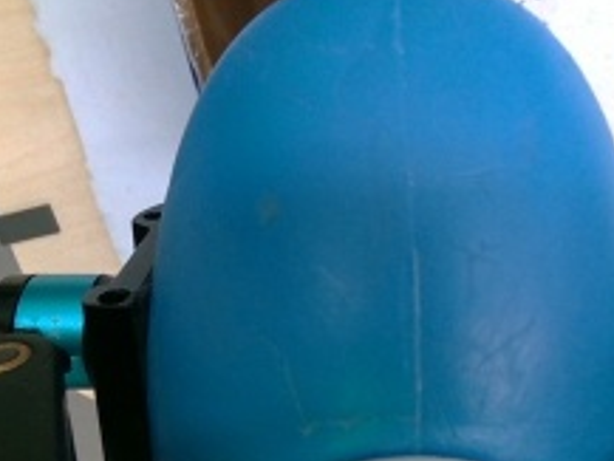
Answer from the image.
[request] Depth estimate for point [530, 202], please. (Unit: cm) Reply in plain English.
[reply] Looking through the camera, point [530, 202] is about 7.0 cm away.
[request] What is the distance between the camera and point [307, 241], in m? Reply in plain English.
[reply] Point [307, 241] sits 0.069 m from the camera.
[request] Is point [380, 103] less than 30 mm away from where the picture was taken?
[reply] No
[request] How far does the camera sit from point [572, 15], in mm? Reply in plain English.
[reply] The camera is separated from point [572, 15] by 340 mm.
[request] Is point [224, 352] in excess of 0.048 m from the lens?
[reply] Yes
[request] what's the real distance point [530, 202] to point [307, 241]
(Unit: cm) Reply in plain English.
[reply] The straight-line distance between point [530, 202] and point [307, 241] is 2.6 cm.
